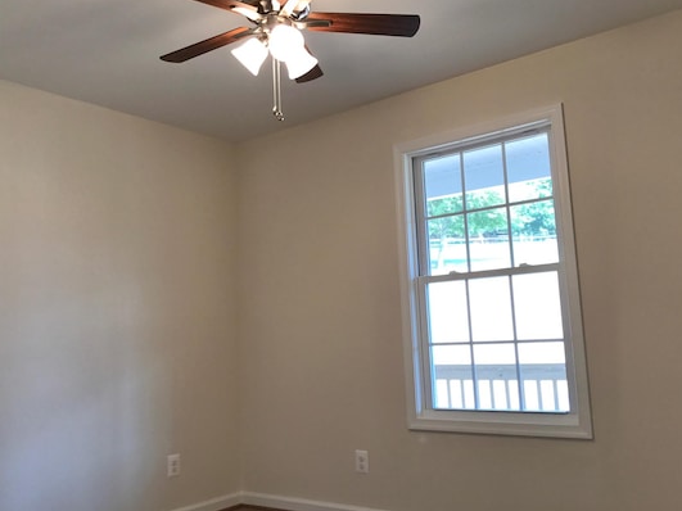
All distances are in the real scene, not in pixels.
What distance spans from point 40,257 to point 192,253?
1026mm

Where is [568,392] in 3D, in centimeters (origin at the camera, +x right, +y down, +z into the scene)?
(112, 68, 313)

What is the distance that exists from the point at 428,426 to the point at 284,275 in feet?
4.66

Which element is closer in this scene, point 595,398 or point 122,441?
point 595,398

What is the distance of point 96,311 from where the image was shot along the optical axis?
12.1ft

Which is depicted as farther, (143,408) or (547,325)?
(143,408)

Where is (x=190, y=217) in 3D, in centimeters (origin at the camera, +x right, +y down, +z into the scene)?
(-102, -26, 429)

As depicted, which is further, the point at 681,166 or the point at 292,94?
the point at 292,94

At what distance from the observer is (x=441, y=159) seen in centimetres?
373

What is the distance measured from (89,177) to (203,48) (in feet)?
5.34

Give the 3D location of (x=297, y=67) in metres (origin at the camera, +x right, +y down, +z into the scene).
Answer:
(-0.16, -0.70, 2.34)

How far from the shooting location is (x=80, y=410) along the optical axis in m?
3.54

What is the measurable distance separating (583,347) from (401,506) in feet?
4.57

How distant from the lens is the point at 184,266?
4211mm

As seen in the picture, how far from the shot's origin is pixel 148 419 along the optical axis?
387cm

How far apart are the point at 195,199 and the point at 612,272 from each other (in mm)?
2690

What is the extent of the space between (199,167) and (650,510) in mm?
3334

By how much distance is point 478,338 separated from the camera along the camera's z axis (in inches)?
136

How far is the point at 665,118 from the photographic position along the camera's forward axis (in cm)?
293

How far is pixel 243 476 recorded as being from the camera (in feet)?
14.3

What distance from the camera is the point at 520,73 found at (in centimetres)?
338
